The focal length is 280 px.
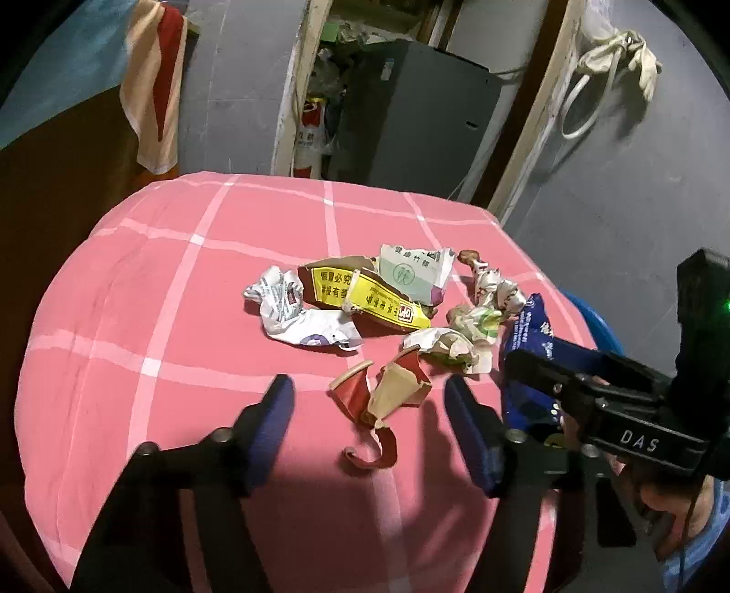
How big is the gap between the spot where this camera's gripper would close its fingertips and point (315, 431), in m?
0.04

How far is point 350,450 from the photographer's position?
0.11 m

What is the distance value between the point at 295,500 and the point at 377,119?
1.12 metres

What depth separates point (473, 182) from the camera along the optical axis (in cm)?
99.4

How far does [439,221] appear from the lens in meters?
0.31

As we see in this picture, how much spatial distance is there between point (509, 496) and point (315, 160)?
1.62m

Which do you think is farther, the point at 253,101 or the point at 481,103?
the point at 481,103

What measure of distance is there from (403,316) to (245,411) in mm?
107

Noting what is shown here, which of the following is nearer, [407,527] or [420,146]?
[407,527]

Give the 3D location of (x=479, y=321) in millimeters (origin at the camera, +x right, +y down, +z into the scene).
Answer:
(68, 9, 160)

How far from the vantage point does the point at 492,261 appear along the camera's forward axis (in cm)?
27.0

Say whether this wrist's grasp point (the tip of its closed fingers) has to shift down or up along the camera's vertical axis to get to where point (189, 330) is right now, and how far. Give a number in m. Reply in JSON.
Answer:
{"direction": "up", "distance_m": 0.023}

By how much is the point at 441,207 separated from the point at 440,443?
304mm

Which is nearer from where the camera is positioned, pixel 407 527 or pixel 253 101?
pixel 407 527

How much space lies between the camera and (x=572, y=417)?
9.9 cm

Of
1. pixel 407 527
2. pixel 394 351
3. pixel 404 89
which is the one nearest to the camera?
pixel 407 527

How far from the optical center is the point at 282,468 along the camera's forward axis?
0.316 ft

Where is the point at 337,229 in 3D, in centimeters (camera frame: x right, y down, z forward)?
(-2.6, -7.1, 24.5)

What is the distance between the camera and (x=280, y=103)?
1.481ft

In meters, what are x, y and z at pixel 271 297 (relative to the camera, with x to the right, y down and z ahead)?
(-0.050, -0.005, 0.141)

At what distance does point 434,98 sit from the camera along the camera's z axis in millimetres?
814

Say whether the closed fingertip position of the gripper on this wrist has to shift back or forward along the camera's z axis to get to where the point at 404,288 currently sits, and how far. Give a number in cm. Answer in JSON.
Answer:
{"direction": "forward", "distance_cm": 5.4}

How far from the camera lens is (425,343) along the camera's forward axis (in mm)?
147

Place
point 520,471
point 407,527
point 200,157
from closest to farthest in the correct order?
point 520,471 → point 407,527 → point 200,157

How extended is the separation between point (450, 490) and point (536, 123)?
3.187 feet

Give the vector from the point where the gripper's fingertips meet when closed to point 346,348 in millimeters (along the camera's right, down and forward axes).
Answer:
(-10, -14, 12)
